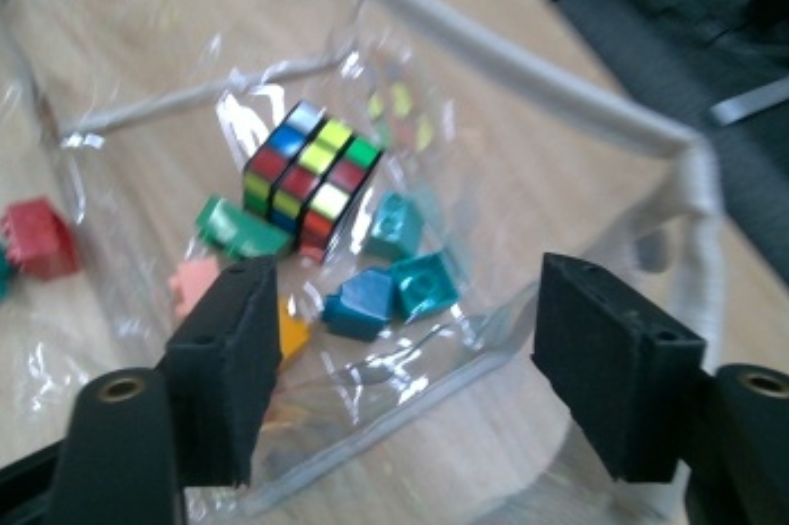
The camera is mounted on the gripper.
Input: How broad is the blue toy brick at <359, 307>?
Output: About 1.3 inches
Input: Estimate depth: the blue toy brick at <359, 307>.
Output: About 10.2 inches
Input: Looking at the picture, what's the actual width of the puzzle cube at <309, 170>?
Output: About 2.2 inches
